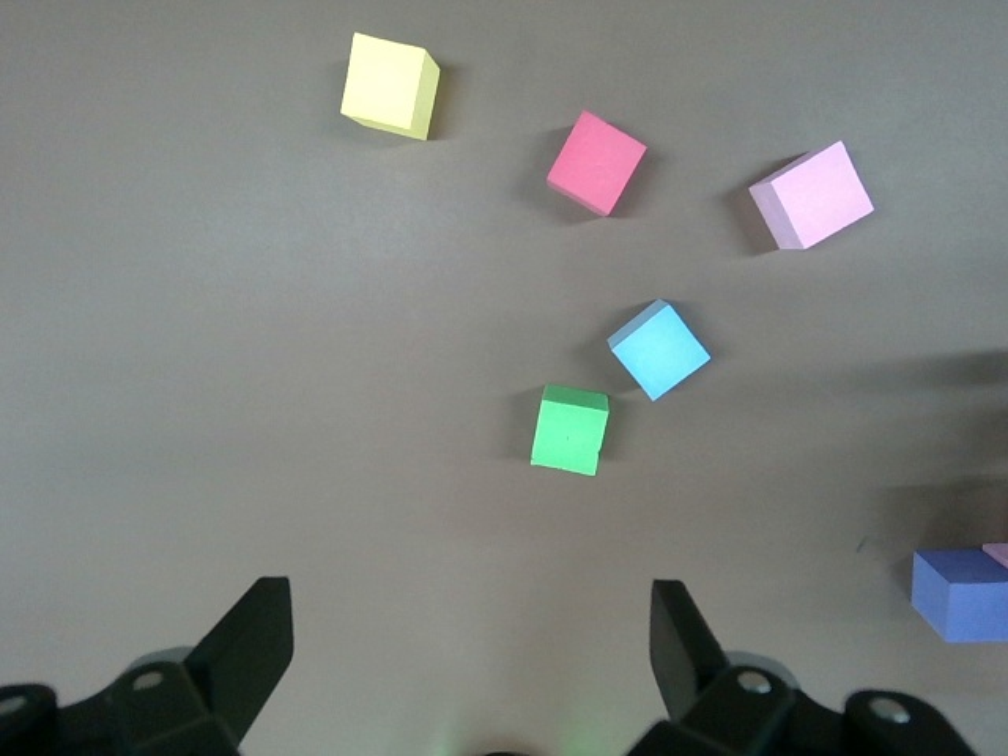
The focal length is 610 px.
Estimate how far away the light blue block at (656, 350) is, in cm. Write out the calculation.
Physical span ≈ 5.9 cm
Edges: (630, 371), (686, 328)
Apparent span = √((686 − 630)² + (371 − 328)²) = 71 px
Distance from the camera = focal length × physical span ÷ apparent span = 610 × 5.9 ÷ 71 = 50.7 cm
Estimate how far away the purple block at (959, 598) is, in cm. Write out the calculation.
Physical span ≈ 8.4 cm
Edges: (959, 550), (959, 641)
Apparent span = 641 − 550 = 91 px
Distance from the camera = focal length × physical span ÷ apparent span = 610 × 8.4 ÷ 91 = 56.3 cm
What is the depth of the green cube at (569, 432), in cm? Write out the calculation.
Physical span ≈ 7.4 cm
Edges: (563, 469), (577, 390)
Apparent span = √((577 − 563)² + (469 − 390)²) = 80 px
Distance from the camera = focal length × physical span ÷ apparent span = 610 × 7.4 ÷ 80 = 56.4 cm
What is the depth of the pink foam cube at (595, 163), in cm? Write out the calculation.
Physical span ≈ 6.3 cm
Edges: (575, 199), (615, 128)
Apparent span = √((615 − 575)² + (199 − 128)²) = 81 px
Distance from the camera = focal length × physical span ÷ apparent span = 610 × 6.3 ÷ 81 = 47.4 cm
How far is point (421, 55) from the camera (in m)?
0.485
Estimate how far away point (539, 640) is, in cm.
66.0
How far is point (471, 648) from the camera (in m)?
0.670
